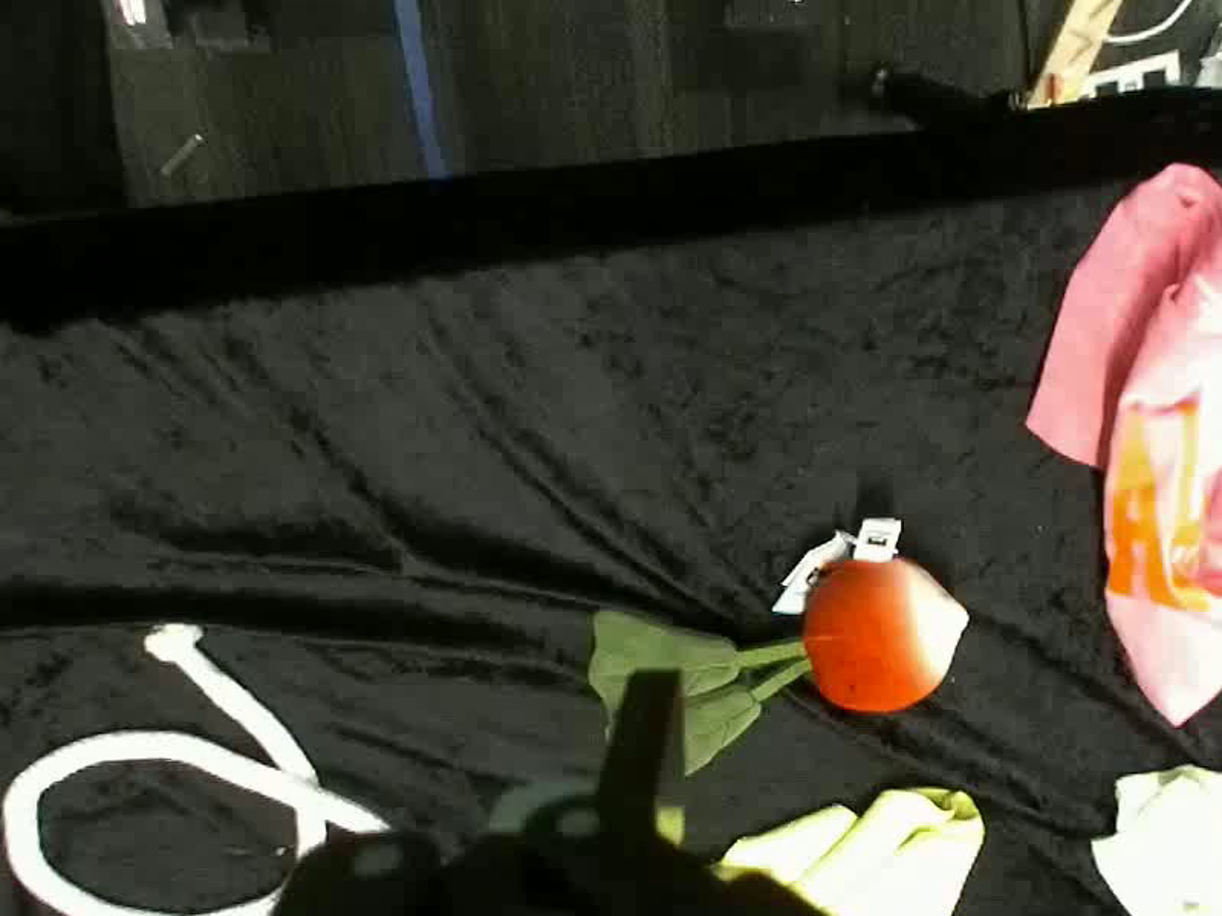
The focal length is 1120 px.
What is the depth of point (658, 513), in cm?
56.2
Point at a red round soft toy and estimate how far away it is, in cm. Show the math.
Position in the image: (883, 613)
Opposite edges: (803, 635), (959, 635)
Apparent size = 959 - 803 = 156 px
Actual size ≈ 7.8 cm
Distance = focal length · actual size / apparent size = 1120 · 7.8 / 156 = 56.0 cm
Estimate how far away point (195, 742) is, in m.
0.585
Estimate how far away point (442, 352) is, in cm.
51.0
